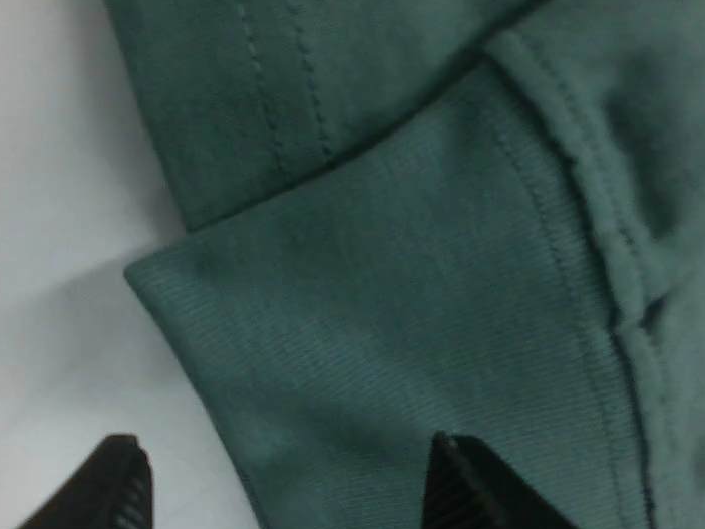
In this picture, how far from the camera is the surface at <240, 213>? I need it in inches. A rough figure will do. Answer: The surface at <240, 213> sits about 5in away.
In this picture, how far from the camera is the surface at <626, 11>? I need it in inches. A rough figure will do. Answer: The surface at <626, 11> sits about 5in away.
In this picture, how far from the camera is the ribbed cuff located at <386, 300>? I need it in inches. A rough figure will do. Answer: The ribbed cuff located at <386, 300> sits about 5in away.
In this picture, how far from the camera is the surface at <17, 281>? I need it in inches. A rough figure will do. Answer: The surface at <17, 281> sits about 5in away.
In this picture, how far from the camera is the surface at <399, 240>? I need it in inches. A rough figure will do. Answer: The surface at <399, 240> sits about 5in away.
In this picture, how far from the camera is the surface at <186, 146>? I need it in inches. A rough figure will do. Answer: The surface at <186, 146> sits about 5in away.
